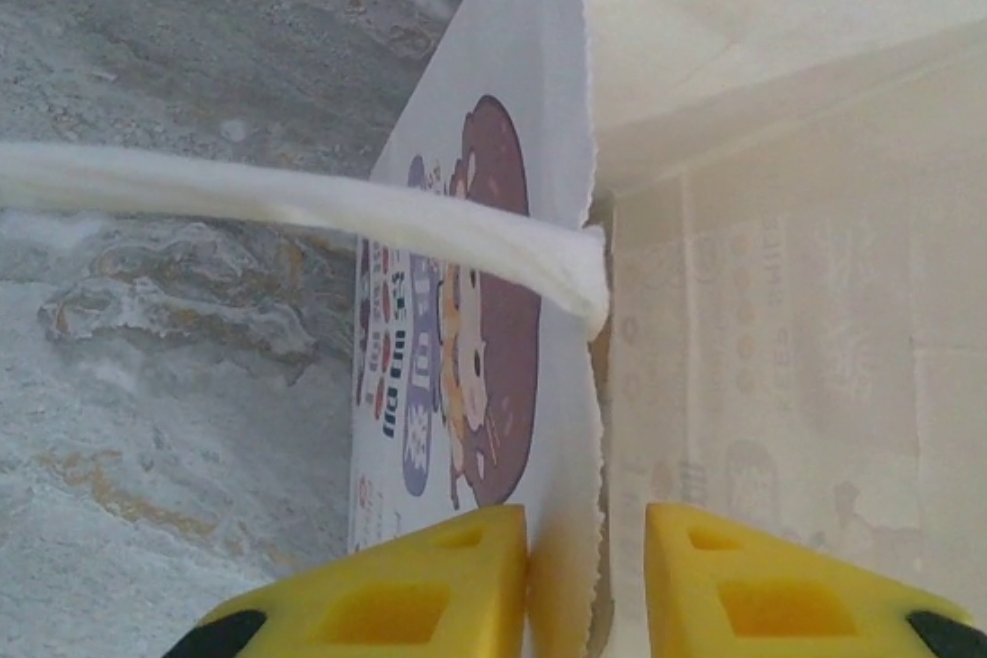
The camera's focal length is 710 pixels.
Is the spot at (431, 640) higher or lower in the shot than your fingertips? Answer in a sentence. In the shot, the spot at (431, 640) appears lower than the fingertips.
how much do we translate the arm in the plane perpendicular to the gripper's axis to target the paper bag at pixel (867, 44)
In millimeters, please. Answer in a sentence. The offset is 63 millimeters to the right and 52 millimeters up.
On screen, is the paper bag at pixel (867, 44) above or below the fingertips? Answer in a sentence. The paper bag at pixel (867, 44) appears above the fingertips in the image.
